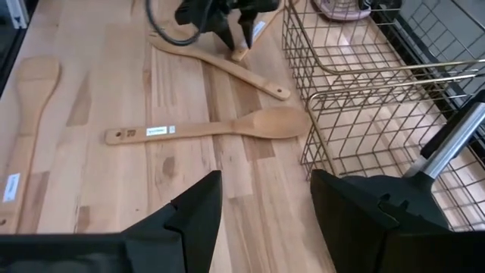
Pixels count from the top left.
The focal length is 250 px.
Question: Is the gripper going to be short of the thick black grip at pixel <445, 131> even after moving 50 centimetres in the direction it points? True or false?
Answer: false

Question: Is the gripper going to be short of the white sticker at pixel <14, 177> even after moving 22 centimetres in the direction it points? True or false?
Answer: false

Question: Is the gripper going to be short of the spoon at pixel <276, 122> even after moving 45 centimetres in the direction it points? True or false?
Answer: false

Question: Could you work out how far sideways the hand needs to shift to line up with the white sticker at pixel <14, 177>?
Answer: 31.2 centimetres to the left

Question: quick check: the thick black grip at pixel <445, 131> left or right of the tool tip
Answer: right

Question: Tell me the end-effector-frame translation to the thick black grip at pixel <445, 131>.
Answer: 24.6 centimetres to the right, 4.9 centimetres down and 20.2 centimetres forward

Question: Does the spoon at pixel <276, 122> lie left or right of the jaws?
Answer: right

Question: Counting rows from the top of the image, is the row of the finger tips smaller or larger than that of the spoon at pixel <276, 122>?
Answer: larger

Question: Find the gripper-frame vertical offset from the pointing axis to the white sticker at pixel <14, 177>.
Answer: 10.4 centimetres down

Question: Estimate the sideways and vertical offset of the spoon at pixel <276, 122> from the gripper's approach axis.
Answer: 3.7 centimetres to the right and 6.2 centimetres down

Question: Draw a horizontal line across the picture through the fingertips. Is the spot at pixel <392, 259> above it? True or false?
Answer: false

